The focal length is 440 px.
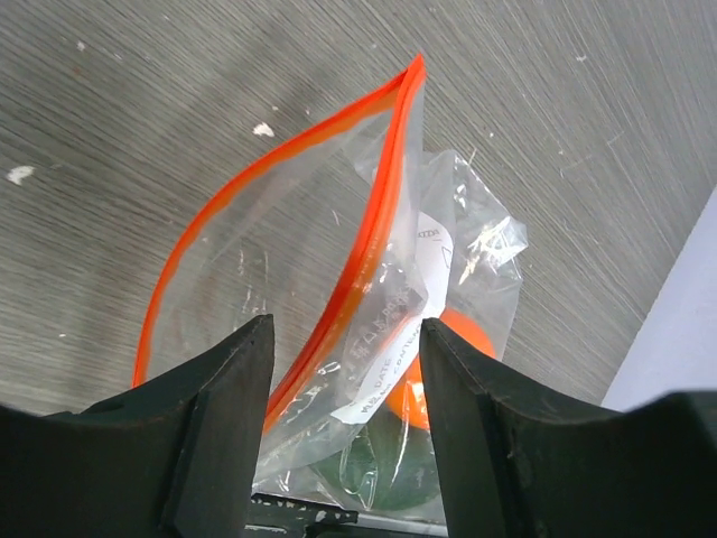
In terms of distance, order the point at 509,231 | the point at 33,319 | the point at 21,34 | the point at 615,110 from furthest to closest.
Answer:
the point at 615,110 → the point at 509,231 → the point at 33,319 → the point at 21,34

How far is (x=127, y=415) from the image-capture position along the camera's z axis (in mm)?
68

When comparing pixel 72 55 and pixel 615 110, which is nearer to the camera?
pixel 72 55

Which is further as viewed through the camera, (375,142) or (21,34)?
(375,142)

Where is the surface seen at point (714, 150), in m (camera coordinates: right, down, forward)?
(0.429, -0.146, 0.517)

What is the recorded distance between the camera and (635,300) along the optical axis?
50.7cm

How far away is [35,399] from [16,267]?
0.206ft

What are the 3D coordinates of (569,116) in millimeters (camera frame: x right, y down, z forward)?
(177, -129, 355)

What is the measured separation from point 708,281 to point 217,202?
613mm

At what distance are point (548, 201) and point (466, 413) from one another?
0.325 meters

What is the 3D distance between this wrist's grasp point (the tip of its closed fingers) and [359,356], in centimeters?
1.8

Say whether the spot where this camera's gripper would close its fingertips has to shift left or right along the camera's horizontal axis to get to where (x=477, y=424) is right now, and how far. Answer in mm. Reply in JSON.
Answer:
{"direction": "right", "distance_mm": 26}

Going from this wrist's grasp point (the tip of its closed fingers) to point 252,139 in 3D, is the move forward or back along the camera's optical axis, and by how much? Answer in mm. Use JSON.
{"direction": "forward", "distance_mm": 74}

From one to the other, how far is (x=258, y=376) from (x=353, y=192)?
16.1cm

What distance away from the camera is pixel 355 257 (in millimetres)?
135

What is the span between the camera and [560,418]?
6.4 cm

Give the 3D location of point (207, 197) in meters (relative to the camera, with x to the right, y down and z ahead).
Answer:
(-0.072, -0.038, 0.219)

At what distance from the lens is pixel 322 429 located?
0.189m

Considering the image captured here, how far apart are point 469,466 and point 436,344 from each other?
0.129 feet

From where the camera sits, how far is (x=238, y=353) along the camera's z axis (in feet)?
0.354

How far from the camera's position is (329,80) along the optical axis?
238mm

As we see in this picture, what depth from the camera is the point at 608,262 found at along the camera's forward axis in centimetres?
45.0

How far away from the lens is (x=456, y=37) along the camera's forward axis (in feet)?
0.903

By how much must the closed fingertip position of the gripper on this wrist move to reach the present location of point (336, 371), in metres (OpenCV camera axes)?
(-0.004, 0.018, 0.014)

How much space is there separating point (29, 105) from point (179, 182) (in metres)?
0.063

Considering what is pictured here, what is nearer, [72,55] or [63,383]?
[72,55]

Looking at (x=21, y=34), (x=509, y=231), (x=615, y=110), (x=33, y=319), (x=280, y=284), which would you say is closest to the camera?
(x=21, y=34)
